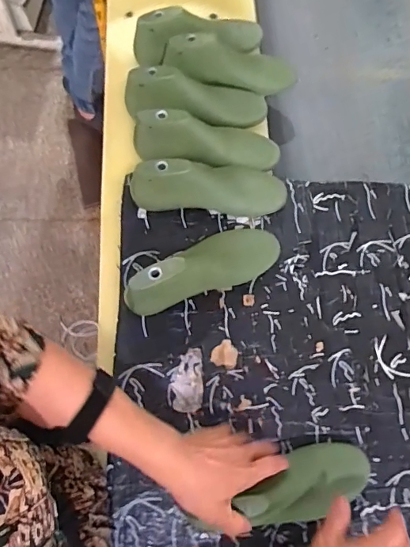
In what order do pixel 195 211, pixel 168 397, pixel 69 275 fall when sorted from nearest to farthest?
pixel 168 397 → pixel 195 211 → pixel 69 275

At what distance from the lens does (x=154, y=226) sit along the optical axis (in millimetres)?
664

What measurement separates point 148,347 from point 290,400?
0.201m

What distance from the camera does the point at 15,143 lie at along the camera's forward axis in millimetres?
1538

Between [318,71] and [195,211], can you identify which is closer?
[195,211]

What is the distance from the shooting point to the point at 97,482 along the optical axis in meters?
0.486

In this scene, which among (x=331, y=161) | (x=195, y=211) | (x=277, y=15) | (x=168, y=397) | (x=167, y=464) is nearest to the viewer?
(x=167, y=464)

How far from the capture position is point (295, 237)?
68.1cm

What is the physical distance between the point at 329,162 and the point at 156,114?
337 mm

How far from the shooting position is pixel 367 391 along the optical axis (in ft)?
2.024

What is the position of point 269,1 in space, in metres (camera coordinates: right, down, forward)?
(0.132, -0.557, 0.929)

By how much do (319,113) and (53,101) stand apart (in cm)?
110.6

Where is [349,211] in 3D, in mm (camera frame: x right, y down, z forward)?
(223, -95, 701)

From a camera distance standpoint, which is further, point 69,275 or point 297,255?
point 69,275

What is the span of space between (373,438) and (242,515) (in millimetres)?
230

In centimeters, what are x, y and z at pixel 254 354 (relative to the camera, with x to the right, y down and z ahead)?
(6.7, 11.0, 62.0)

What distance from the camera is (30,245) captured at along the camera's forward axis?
1.433 metres

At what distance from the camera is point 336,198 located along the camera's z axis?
71.0 centimetres

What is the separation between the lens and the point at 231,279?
0.619m

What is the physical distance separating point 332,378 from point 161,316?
9.72 inches

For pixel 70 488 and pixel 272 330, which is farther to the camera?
pixel 272 330

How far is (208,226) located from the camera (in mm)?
673

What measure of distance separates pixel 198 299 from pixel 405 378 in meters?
0.305
